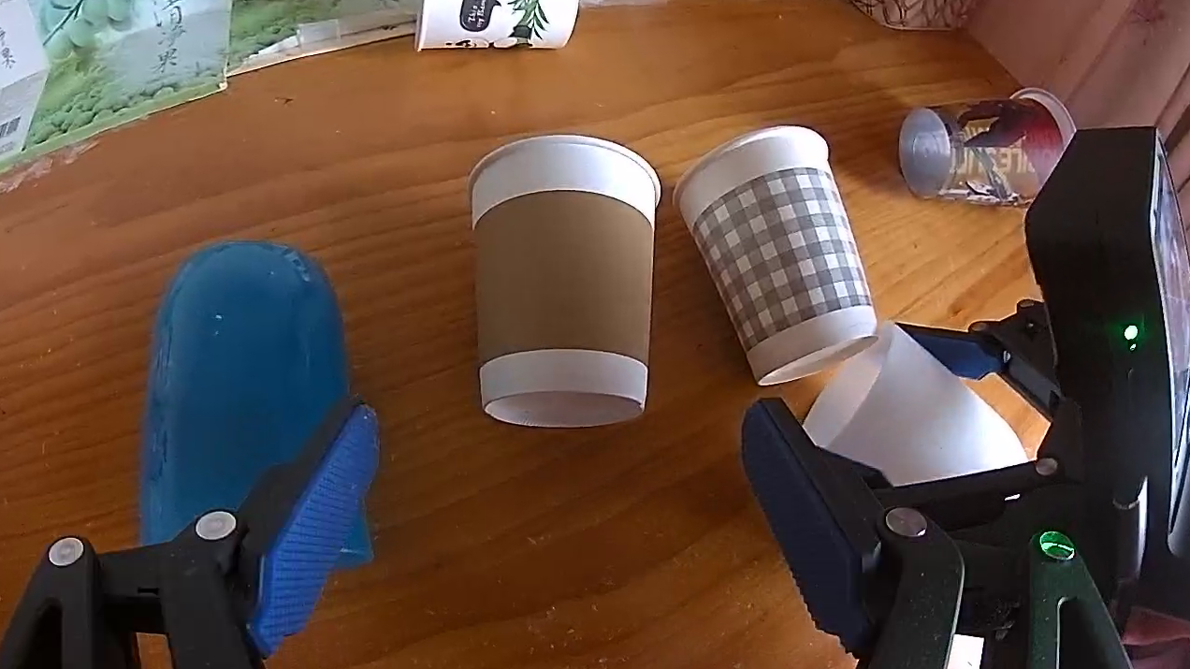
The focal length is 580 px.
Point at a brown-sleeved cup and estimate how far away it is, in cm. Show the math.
Position in the image: (564, 275)
Endpoints: (474, 281), (652, 281)
Apparent span = 652 - 474 = 178 px
Real span ≈ 5.7 cm
Distance = focal length × real span / apparent span = 580 × 5.7 / 178 = 18.6 cm
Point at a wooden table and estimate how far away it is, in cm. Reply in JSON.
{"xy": [553, 659], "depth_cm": 15.2}
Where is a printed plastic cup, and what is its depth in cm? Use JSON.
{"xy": [988, 149], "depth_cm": 25.7}
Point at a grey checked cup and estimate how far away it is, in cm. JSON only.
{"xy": [782, 256], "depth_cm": 19.0}
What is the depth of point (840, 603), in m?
0.063
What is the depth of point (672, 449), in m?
0.200
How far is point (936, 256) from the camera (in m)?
0.277
